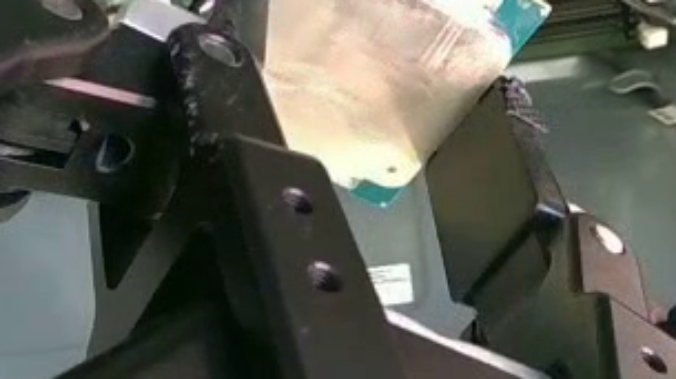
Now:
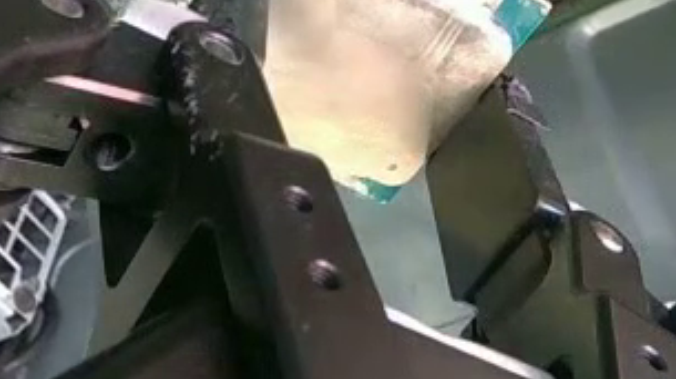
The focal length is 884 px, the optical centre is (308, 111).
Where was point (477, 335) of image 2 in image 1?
on the gripper
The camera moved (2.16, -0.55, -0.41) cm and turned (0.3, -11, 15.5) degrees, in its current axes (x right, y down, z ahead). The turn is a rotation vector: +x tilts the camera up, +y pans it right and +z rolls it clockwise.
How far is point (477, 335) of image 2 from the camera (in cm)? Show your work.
Same point in image 1: it moves with the camera, so can't triangulate
Depth by eye ≈ 12.2 cm
